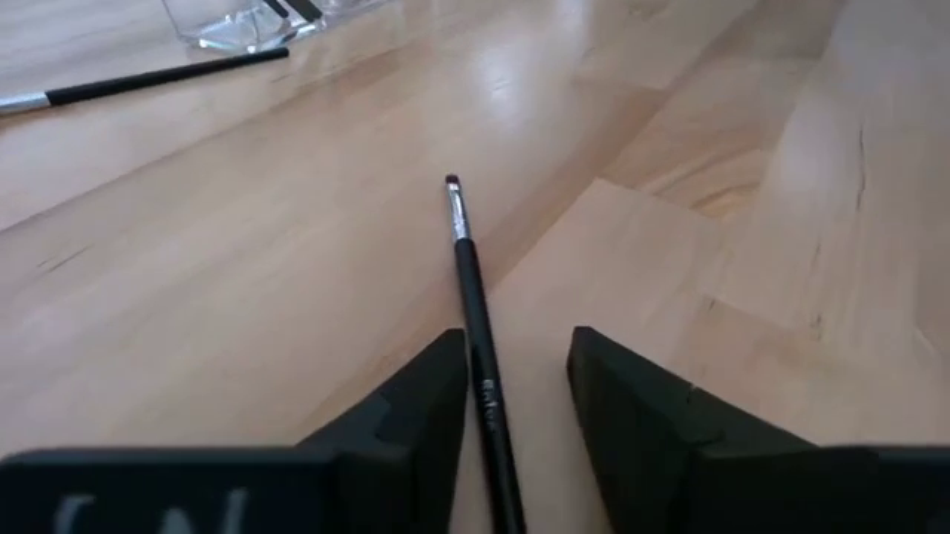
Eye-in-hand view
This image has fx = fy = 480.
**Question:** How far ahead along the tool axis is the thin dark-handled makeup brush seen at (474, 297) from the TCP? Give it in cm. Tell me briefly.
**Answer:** Close to 1.5 centimeters.

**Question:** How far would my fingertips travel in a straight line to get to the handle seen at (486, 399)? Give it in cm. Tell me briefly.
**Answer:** That's about 1.4 centimeters.

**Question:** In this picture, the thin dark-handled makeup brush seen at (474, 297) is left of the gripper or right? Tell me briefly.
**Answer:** From what I can see, left.

